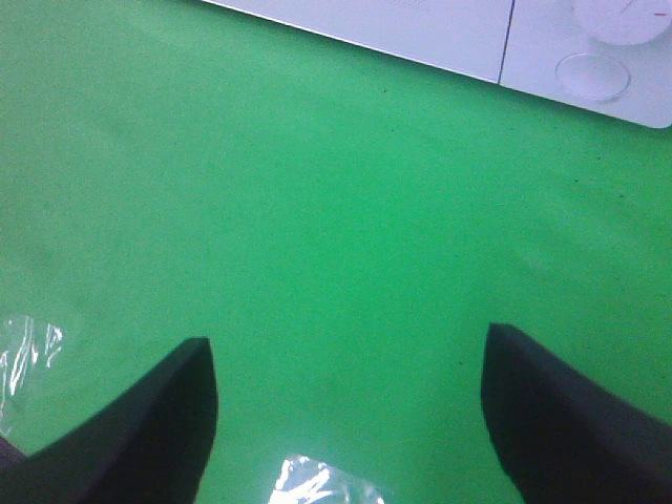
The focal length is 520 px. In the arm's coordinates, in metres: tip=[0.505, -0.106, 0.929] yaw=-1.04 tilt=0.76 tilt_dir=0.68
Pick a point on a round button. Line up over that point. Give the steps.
Round button: pixel (599, 78)
Going straight down, the gripper lands at: (373, 416)
Error right in the picture ≈ 0.116 m
Error up in the picture ≈ 0.149 m
Picture right, in the arm's axes = (cos(yaw), sin(yaw)) = (cos(-1.04), sin(-1.04)) = (0.506, -0.862)
Picture up, in the arm's axes = (-sin(yaw), cos(yaw)) = (0.862, 0.506)
Move = error right × picture right + error up × picture up = 0.116 × (0.506, -0.862) + 0.149 × (0.862, 0.506) = (0.187, -0.025) m
Goal = tip + move = (0.505, -0.106) + (0.187, -0.025) = (0.692, -0.131) m
Distance to move = √(0.187² + (-0.025)²) = 0.189 m
Already lined up (within 0.02 m)? 0.189 ≥ 0.02, so no
